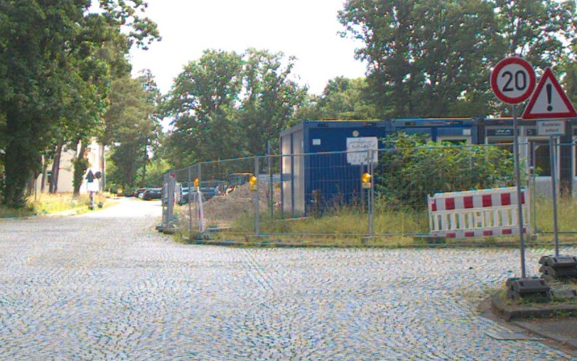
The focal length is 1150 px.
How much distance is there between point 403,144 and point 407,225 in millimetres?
4289

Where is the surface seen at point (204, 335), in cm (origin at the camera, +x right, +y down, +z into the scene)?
(-85, 150, 1161)

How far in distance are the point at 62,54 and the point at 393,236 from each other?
3630 centimetres

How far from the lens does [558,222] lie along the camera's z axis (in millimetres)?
26781

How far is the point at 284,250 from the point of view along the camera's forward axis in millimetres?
25464

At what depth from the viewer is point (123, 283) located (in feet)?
58.4

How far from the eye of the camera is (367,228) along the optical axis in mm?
27855

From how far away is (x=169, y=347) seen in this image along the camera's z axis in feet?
35.1

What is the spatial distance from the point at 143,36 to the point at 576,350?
5782 cm

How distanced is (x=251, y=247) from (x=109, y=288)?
1027cm

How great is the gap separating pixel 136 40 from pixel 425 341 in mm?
57075

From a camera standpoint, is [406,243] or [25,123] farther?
[25,123]

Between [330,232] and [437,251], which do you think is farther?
[330,232]

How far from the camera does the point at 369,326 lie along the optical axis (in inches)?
510

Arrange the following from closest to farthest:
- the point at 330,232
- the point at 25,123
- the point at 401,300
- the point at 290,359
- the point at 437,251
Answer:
the point at 290,359
the point at 401,300
the point at 437,251
the point at 330,232
the point at 25,123

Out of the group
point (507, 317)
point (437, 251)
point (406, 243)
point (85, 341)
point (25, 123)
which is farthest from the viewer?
point (25, 123)

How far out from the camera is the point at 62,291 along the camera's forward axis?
53.1ft

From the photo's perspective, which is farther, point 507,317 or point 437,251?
point 437,251

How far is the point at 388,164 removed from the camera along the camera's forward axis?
32.4m

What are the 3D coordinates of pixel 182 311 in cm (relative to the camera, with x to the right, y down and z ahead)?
(-129, 152, 1391)

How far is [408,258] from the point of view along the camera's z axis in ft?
73.2

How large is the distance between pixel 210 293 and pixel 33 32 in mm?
48535

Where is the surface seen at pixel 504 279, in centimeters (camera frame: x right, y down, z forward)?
(339, 149, 1857)
